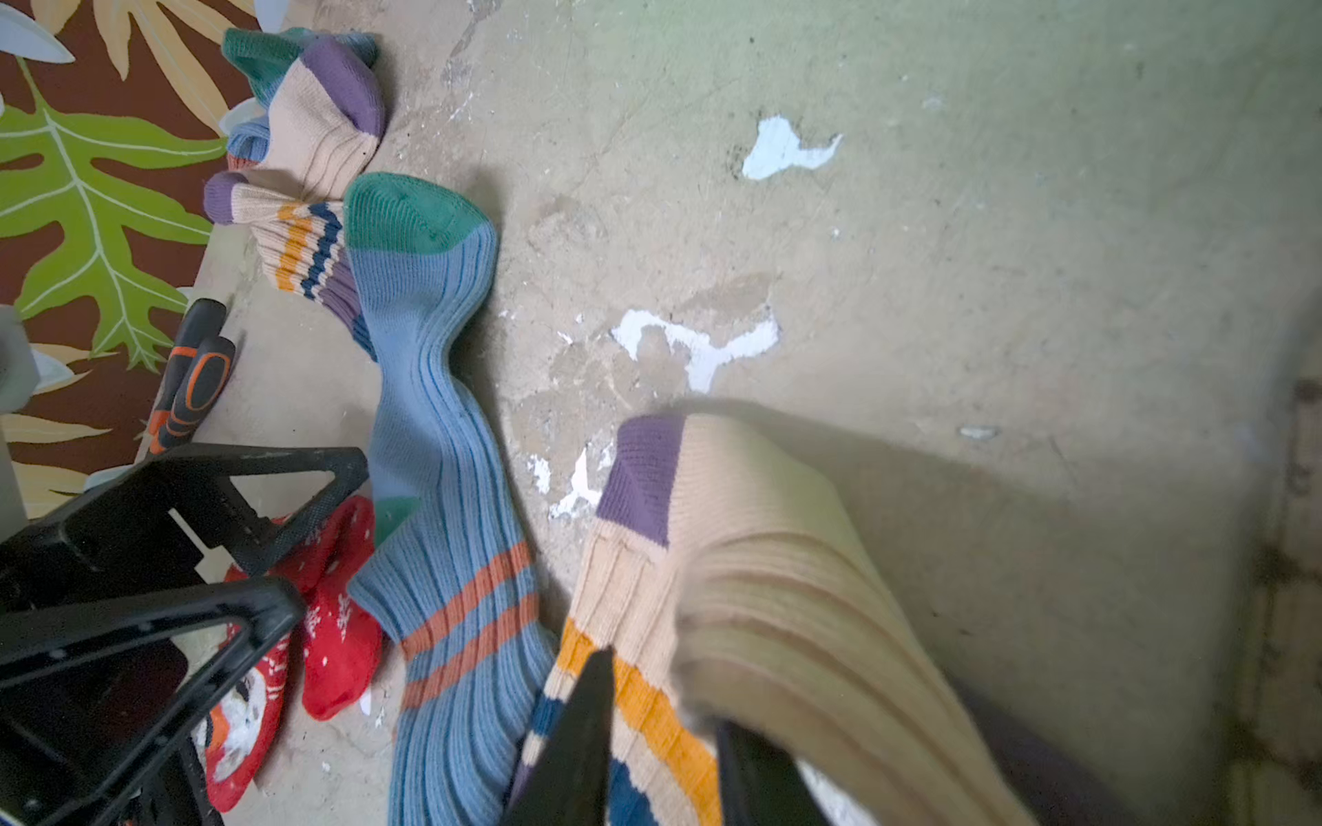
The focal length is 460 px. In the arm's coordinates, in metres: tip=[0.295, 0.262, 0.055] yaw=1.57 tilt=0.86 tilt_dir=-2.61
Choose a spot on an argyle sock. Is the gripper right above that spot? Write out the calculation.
Argyle sock: at (447, 583)
Spot straight below the gripper: (738, 638)
Error right in the image ~ -0.116 m
Error up in the image ~ 0.008 m
Image right, in the arm's axes = (cos(yaw), sin(yaw)) = (cos(1.57), sin(1.57)) = (0.001, 1.000)
Image up, in the arm's axes = (-sin(yaw), cos(yaw)) = (-1.000, 0.001)
Move = error right * image right + error up * image up = -0.116 * (0.001, 1.000) + 0.008 * (-1.000, 0.001) = (-0.008, -0.116) m
New position = tip + move = (0.295, 0.262) + (-0.008, -0.116) = (0.287, 0.146) m
Distance to move = sqrt((-0.008)**2 + (-0.116)**2) = 0.116 m
Lined up (within 0.02 m)? 0.116 >= 0.02, so no
